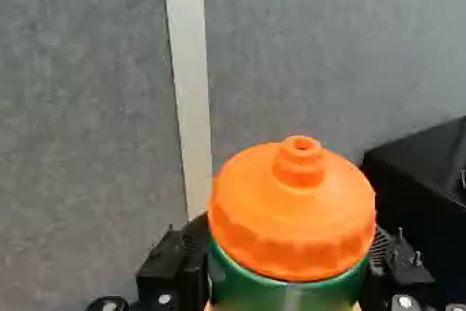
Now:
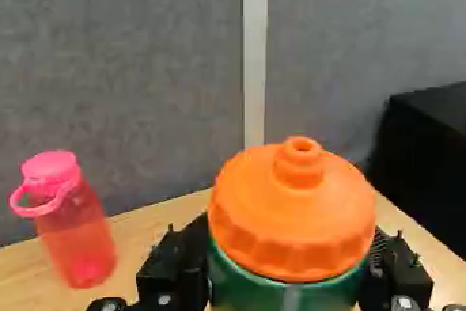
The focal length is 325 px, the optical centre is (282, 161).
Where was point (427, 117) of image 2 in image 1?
[408, 177]
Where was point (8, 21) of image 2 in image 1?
out of view
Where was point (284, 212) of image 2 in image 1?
moved
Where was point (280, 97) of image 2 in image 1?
hidden
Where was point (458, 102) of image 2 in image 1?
[439, 153]
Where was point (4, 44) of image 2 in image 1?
out of view
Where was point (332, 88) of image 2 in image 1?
hidden
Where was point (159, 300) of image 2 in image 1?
on the gripper
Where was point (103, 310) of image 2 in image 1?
on the gripper
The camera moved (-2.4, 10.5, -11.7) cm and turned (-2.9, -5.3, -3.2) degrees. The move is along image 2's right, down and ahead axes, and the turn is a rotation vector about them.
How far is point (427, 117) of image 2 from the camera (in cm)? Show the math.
Match in image 1: (408, 177)
Lens distortion: small
With the camera's turn undone = (408, 177) rotated by (2.9, 5.3, 3.2) degrees = (443, 169)
Parallax in y = 169 - 117 = 52 px
Pixels from centre = 169 - 161 = 8 px
Depth = (focal length · move down - pixels from centre · move ahead) / parallax = (325 · 10.5 - 8 · (-11.7)) / 52 = (3412.5 - (-93.6)) / 52 = 3506.1 / 52 = 67.4 cm
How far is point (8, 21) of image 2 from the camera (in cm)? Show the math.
Match in image 1: out of view, so can't triangulate
Depth by eye ≈ 35.8 cm
